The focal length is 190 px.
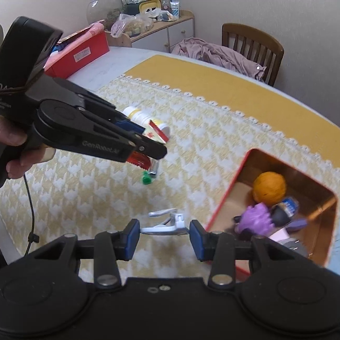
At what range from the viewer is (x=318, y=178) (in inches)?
12.66

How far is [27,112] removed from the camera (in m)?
0.110

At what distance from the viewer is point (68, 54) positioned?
22.45 inches

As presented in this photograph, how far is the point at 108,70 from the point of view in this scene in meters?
0.616

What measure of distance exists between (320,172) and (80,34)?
0.907 metres

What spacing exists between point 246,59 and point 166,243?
0.970m

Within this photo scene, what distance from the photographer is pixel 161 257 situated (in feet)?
0.890

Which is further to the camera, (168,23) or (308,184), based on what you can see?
(168,23)

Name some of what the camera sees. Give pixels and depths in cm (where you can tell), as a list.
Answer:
- orange ball (269,187): 26.1 cm
- purple toy (257,219): 23.8 cm
- red tin (225,206)
- wooden chair (252,52): 93.5 cm
- red box (78,56): 61.9 cm

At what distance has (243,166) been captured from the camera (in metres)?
0.328

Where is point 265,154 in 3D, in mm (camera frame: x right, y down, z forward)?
(154, -26, 288)

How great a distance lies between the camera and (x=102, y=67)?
634mm

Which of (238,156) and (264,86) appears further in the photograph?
(264,86)

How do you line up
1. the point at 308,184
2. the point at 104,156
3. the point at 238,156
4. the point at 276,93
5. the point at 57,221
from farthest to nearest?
the point at 276,93 > the point at 238,156 > the point at 57,221 > the point at 308,184 > the point at 104,156

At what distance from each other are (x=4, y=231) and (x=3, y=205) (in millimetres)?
70

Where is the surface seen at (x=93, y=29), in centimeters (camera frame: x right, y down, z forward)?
(-30.0, -57.3, 58.8)

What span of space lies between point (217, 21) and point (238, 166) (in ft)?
3.665

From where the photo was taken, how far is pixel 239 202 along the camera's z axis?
306mm
